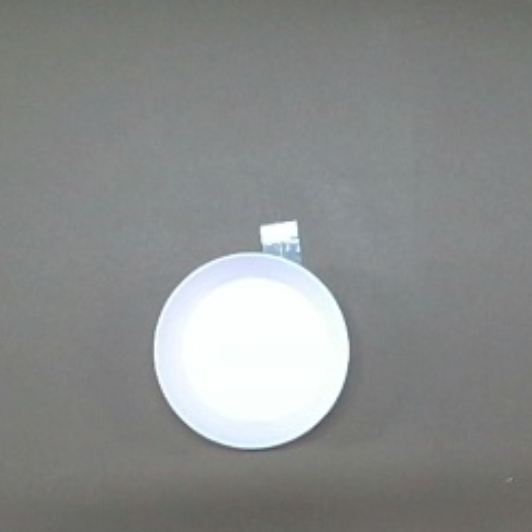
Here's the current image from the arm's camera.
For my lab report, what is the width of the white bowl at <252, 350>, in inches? 4.9
